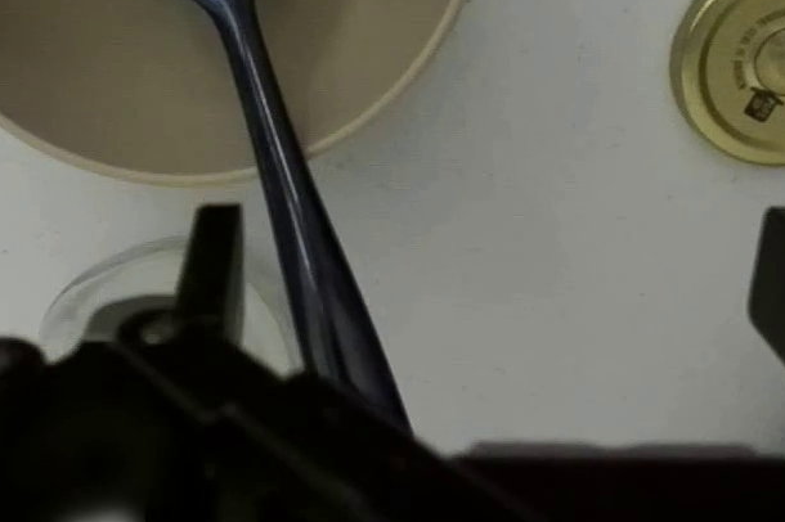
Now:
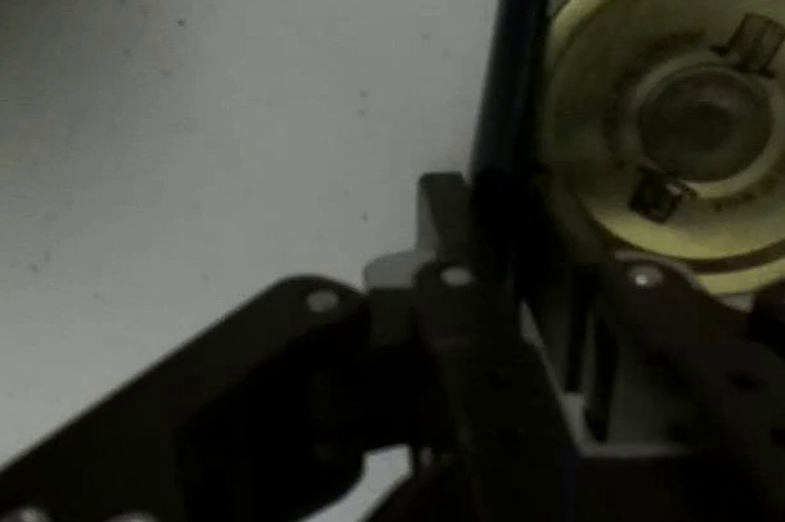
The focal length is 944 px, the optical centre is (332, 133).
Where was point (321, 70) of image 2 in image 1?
[558, 33]
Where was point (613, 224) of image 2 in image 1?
[735, 123]
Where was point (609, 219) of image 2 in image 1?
[733, 119]
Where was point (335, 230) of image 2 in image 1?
[555, 135]
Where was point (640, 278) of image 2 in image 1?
on the gripper
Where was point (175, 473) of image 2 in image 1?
on the gripper
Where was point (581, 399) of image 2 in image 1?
on the gripper
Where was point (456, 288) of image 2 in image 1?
on the gripper
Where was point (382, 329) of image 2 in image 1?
on the gripper
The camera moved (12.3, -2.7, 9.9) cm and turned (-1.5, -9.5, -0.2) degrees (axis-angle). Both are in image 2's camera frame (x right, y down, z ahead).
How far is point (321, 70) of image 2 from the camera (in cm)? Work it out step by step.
In image 1: (558, 33)
Lens distortion: small
Corrected for the turn = (558, 33) rotated by (1.5, 9.5, 0.2) degrees = (733, 3)
Shift in x = 733 − 321 = 412 px
Pixels from centre = 733 − 332 = 401 px
Depth = (focal length × move right − pixels from centre × move ahead) ÷ shift = (944 × 12.3 − 401 × 9.9) ÷ 412 = (11611.2 − 3969.9) ÷ 412 = 7641.3 ÷ 412 = 18.5 cm
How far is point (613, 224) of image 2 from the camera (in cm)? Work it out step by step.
In image 1: (735, 123)
Lens distortion: small
Corrected for the turn = (735, 123) rotated by (1.5, 9.5, 0.2) degrees = (937, 98)
Shift in x = 937 − 613 = 324 px
Pixels from centre = 937 − 332 = 605 px
Depth = (focal length × move right − pixels from centre × move ahead) ÷ shift = (944 × 12.3 − 605 × 9.9) ÷ 324 = (11611.2 − 5989.5) ÷ 324 = 5621.7 ÷ 324 = 17.4 cm
